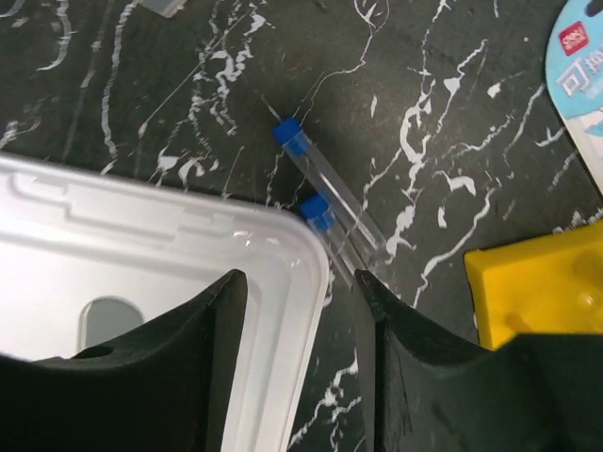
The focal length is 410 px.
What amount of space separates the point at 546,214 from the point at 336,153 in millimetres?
118

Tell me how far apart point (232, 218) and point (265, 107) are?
0.057 meters

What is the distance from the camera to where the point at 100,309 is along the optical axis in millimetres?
223

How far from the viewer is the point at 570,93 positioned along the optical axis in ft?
0.631

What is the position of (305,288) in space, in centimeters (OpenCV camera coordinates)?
(0.2, 3.3, 21.5)

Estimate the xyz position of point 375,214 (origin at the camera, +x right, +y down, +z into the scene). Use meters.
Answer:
(0.040, -0.006, 0.217)

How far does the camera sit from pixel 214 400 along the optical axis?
99 millimetres

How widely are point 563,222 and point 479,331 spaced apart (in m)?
0.077

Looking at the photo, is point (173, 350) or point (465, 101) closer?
point (173, 350)

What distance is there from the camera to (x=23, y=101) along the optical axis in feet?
0.675

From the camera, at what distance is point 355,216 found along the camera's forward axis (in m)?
0.216

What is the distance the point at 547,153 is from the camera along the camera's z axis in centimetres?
20.4

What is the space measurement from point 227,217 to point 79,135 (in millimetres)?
86

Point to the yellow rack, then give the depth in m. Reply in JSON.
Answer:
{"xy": [558, 282], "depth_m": 0.210}

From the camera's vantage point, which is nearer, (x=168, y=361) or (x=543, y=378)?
(x=543, y=378)

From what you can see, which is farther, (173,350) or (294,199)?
(294,199)

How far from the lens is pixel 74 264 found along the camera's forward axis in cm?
21.6

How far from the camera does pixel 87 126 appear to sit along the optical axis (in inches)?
8.21
